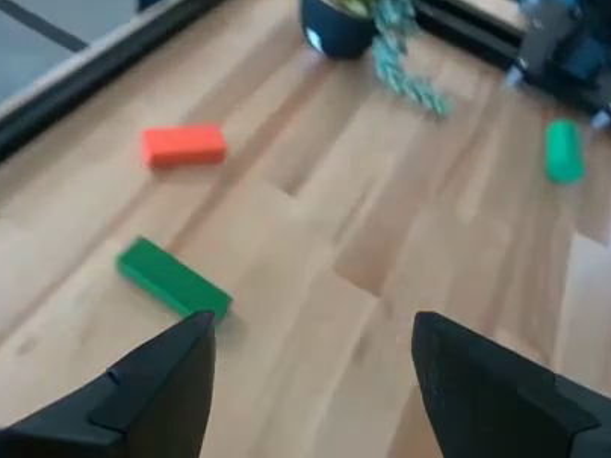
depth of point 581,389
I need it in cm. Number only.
7.3
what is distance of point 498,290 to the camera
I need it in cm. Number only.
39.0
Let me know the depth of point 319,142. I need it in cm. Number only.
43.7
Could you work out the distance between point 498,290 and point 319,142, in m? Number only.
0.192
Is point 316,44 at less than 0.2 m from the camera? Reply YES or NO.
NO
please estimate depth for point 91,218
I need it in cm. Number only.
33.0
